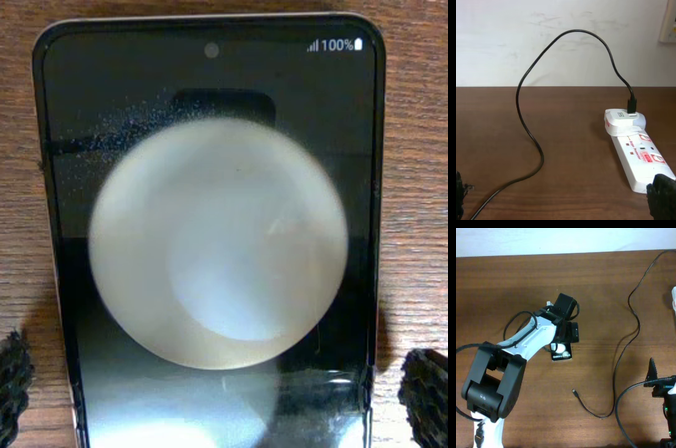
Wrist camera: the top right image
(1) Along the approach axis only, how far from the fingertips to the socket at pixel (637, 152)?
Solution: 0.191m
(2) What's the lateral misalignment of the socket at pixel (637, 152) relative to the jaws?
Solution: 0.126m right
